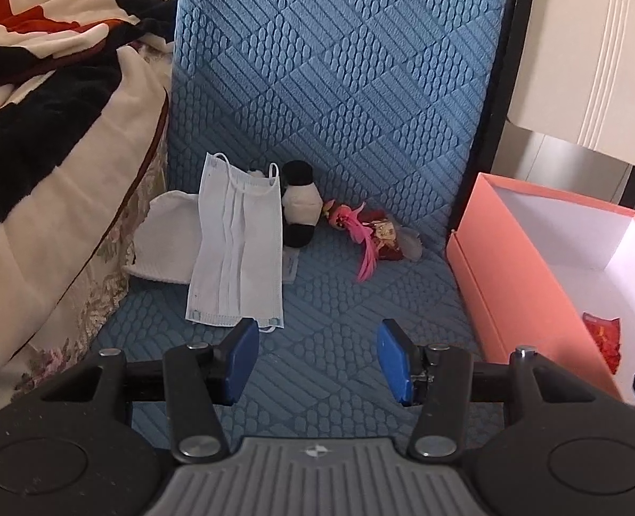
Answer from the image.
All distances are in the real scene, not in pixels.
d(the point at [81, 243], the point at [560, 197]): 53.3 cm
deeper of the point at [560, 197] and the point at [81, 243]: The point at [560, 197]
measured depth of the point at [470, 285]: 42.3 cm
the point at [259, 301] distance to camera: 37.2 cm
lens-to-point at [382, 291] distance: 42.2 cm
